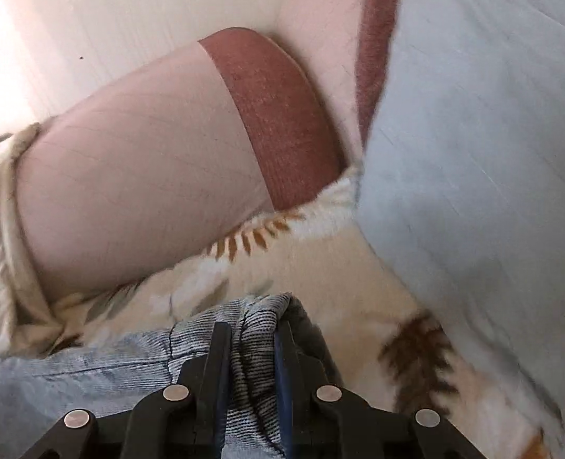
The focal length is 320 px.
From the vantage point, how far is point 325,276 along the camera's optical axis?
316 millimetres

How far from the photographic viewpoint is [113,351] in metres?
0.141

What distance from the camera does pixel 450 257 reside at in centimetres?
23.2

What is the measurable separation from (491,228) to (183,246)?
33.7 centimetres

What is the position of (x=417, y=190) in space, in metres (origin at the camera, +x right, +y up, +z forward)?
(0.113, 0.033, 0.252)

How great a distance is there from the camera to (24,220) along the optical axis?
33.6 centimetres

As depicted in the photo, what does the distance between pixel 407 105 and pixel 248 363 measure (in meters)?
0.240

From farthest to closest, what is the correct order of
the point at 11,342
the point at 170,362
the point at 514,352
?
the point at 11,342
the point at 514,352
the point at 170,362

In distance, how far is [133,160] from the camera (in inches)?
13.78

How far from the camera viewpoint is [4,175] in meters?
0.338

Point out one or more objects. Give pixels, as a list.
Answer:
- pale blue pillow [513, 107]
- pants [50, 370]

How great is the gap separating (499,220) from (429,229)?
0.224 ft

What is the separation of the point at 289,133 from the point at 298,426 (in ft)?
1.150

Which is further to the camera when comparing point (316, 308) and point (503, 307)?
point (316, 308)

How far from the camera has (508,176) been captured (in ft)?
0.566

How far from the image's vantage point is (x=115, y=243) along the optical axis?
36.8cm

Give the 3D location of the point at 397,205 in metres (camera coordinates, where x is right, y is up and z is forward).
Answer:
(0.103, 0.022, 0.276)

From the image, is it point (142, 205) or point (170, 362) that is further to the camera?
point (142, 205)
